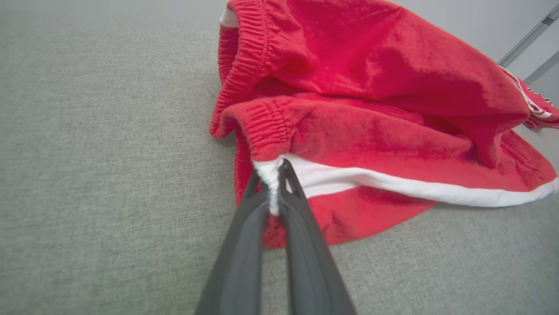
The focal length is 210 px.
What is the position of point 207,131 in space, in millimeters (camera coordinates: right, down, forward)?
(-51, -14, 153)

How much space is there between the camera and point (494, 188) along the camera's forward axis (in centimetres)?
17.5

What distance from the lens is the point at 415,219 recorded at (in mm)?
153

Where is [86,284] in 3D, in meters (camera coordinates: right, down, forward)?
(-0.087, 0.060, 0.091)

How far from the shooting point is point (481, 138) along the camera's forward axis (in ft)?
0.580

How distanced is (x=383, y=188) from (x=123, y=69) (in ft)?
0.739

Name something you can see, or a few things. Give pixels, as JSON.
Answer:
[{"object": "garment", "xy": [371, 109]}]

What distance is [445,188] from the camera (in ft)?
0.509

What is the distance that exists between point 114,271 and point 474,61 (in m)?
0.255

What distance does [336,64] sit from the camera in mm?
176

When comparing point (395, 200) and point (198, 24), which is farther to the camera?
point (198, 24)

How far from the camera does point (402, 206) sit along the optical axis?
0.504ft

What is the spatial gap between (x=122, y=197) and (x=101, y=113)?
7.1 centimetres

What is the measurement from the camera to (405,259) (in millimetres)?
134

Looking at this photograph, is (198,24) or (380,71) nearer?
(380,71)

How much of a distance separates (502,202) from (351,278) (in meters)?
0.169

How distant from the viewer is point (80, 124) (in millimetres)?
136

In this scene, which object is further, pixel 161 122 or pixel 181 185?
pixel 161 122
